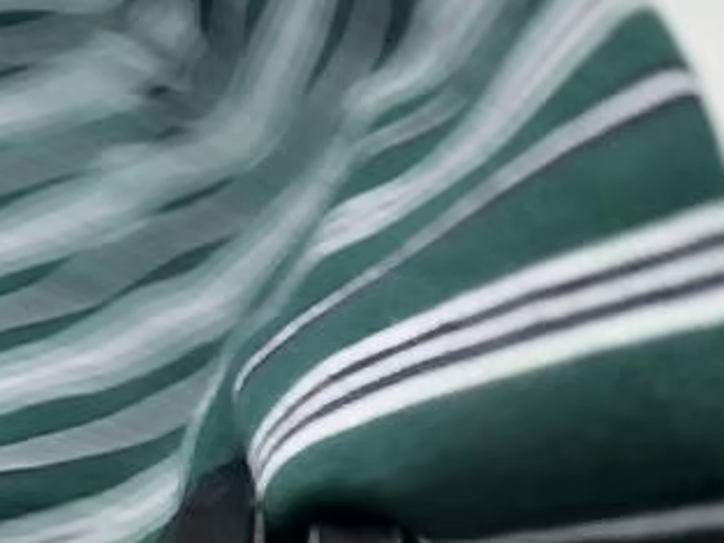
> does the spot at pixel [459, 347] sit closer to the lens than the spot at pixel [207, 144] does
yes
> Would you say the spot at pixel [535, 204] lies more than 2 in from where the camera is?
yes
> What is the depth value of the spot at pixel [209, 527]? (in inches)
Close to 2.5 in.
> Please report the distance between the lens and the spot at pixel [419, 340]. (in inches)
2.9 in from the camera.
